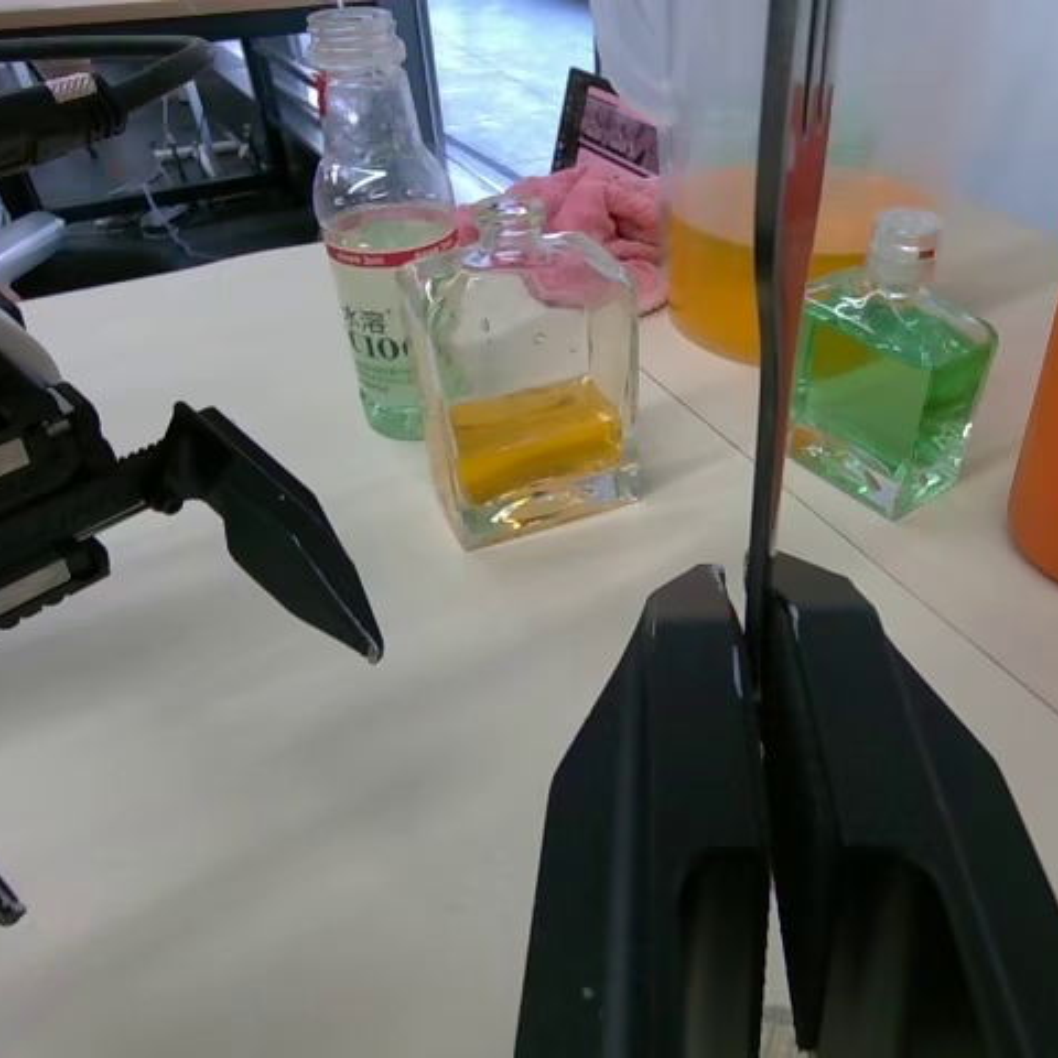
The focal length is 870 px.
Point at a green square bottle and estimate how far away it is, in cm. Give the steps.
Pixel: (891, 362)
Endpoints: (851, 494), (931, 214)
Span in pixels = sqrt((931 - 851)**2 + (494 - 214)**2) = 291 px
Real span ~ 13.0 cm
Distance from the camera = focal length * real span / span in pixels = 870 * 13.0 / 291 = 38.9 cm
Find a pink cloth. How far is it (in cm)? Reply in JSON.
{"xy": [607, 208], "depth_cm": 58.5}
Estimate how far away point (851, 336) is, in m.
0.382
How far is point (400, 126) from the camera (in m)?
0.380
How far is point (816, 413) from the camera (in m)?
0.413
